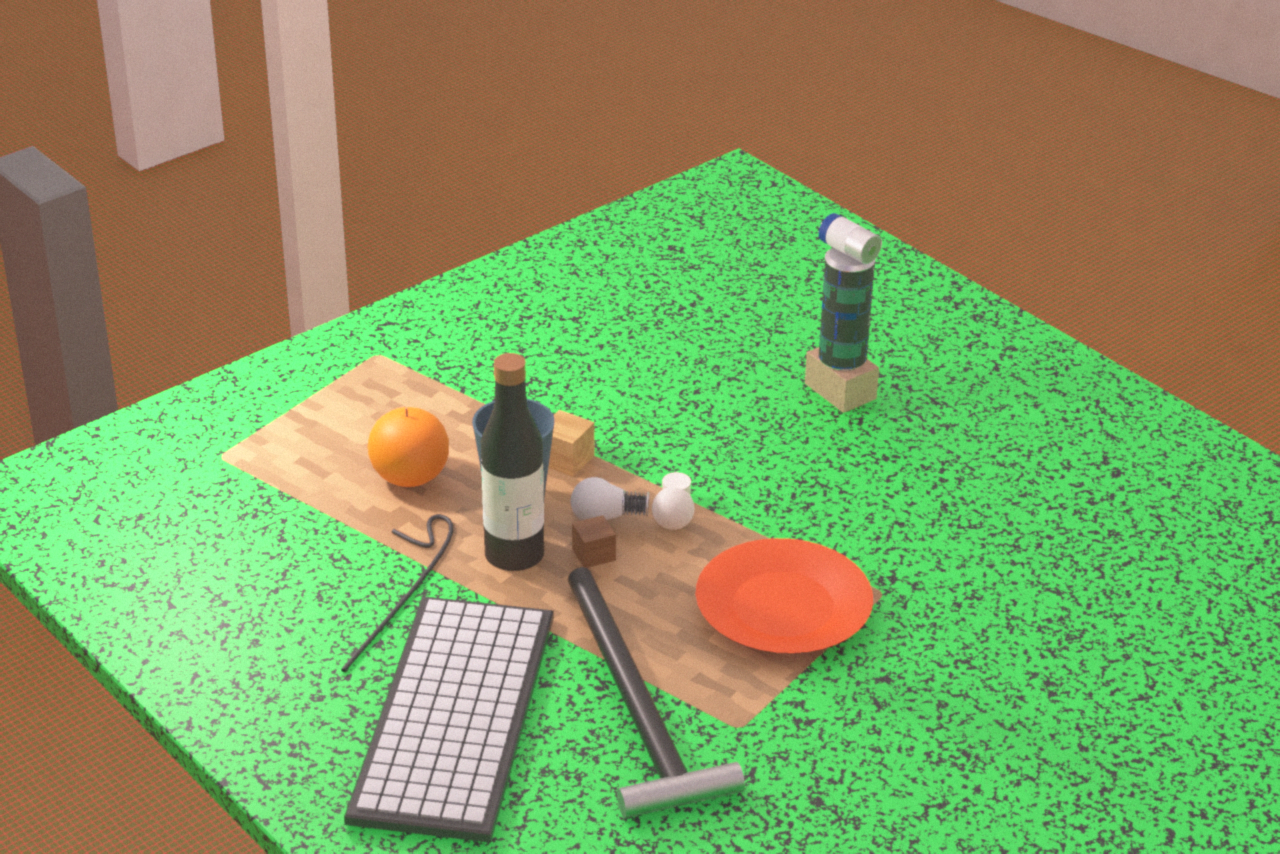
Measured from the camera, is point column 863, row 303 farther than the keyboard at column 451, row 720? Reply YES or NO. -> YES
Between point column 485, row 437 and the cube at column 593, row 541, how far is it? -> 0.5 ft
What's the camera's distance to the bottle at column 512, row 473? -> 7.5 ft
